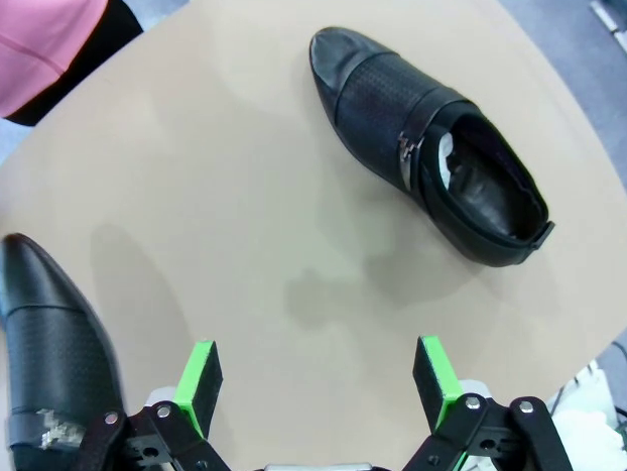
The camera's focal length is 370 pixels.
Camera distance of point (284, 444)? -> ~32.0 cm
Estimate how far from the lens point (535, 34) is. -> ~122.7 cm
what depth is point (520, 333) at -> ~31.0 cm
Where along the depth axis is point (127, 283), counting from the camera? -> ~34.3 cm
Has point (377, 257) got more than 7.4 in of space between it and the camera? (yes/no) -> yes
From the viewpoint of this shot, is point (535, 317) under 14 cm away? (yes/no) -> no
